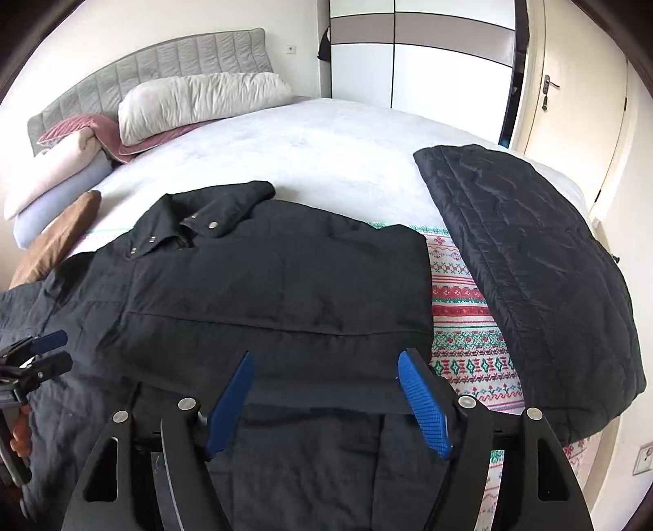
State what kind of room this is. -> It is a bedroom.
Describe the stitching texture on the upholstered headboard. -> vertical channel tufting
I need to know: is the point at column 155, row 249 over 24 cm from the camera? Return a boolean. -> True
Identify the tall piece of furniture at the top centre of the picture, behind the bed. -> It is a white wardrobe with a grey-brown horizontal band.
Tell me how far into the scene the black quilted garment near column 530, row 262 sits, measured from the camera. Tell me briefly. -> 23.5 cm from the camera.
